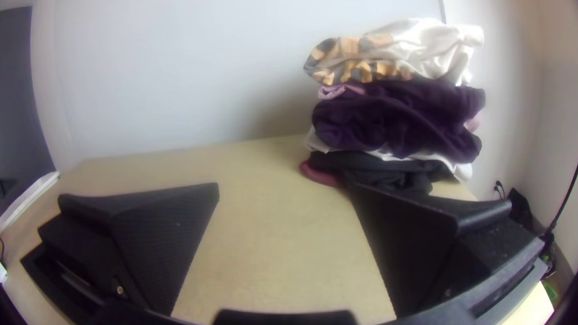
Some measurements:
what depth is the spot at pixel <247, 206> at About 0.33 metres from the camera.
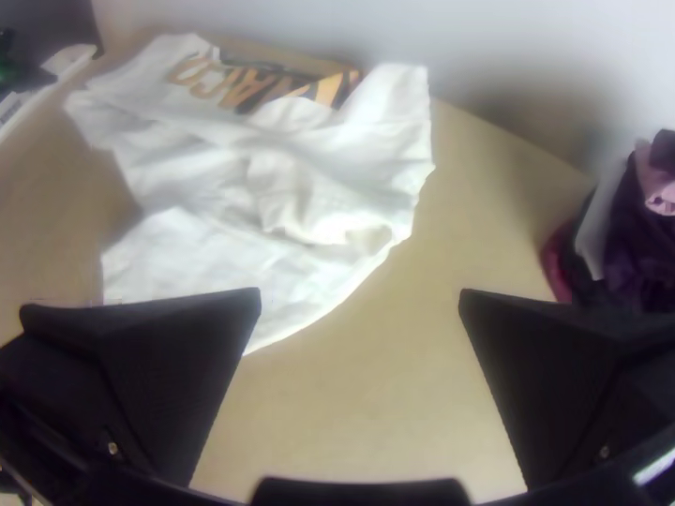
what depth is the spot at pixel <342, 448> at About 0.21 metres from the camera.
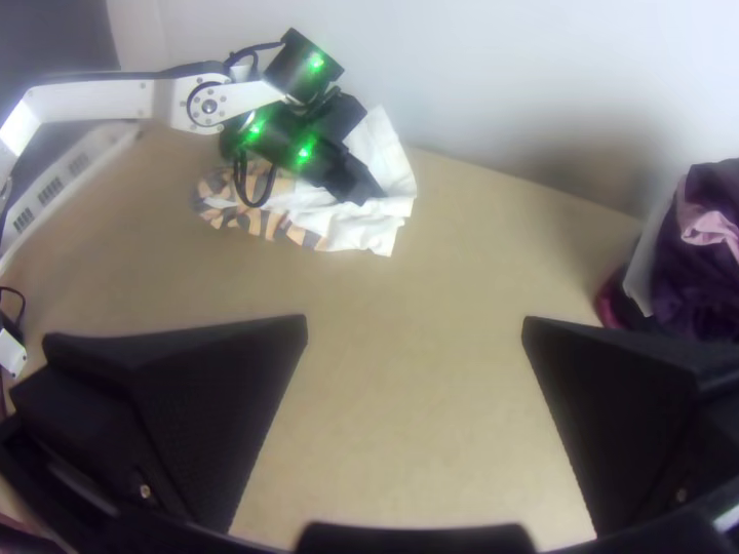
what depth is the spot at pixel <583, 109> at About 0.45 metres from the camera.
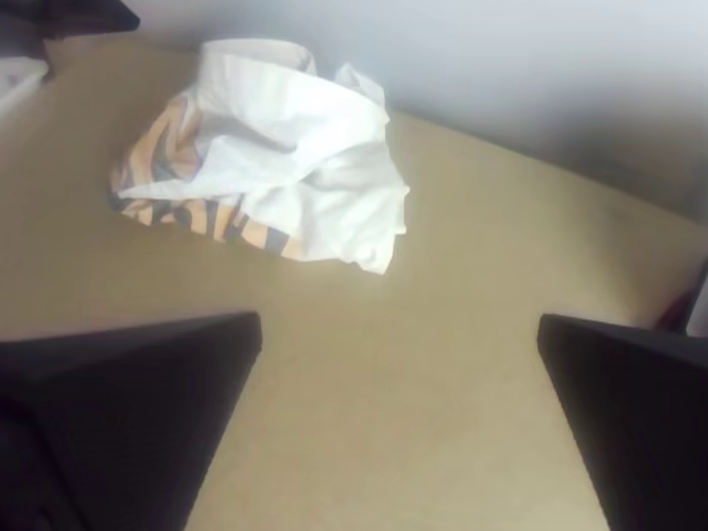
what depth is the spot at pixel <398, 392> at About 0.33 metres from the camera.
